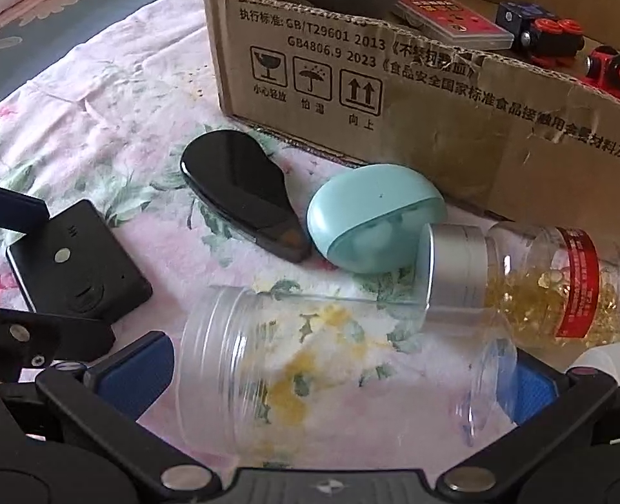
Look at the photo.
**Question:** Of the spot at <71, 39> and the spot at <310, 137>, is the latter farther from the camera?
A: Yes
B: No
**Answer:** B

**Question:** How far away from the viewer does the spot at <186, 299> sit?
A: 48.9 centimetres
B: 30.8 centimetres
C: 12.2 centimetres
D: 19.3 centimetres
**Answer:** D

**Question:** The spot at <394, 140> or the spot at <78, 294>, which one's closer?
A: the spot at <78, 294>
B: the spot at <394, 140>
**Answer:** A

**Question:** From this vantage point, how far off is the spot at <603, 39>?
A: 31.8 centimetres
B: 8.5 centimetres
C: 61.5 centimetres
D: 16.4 centimetres
**Answer:** A

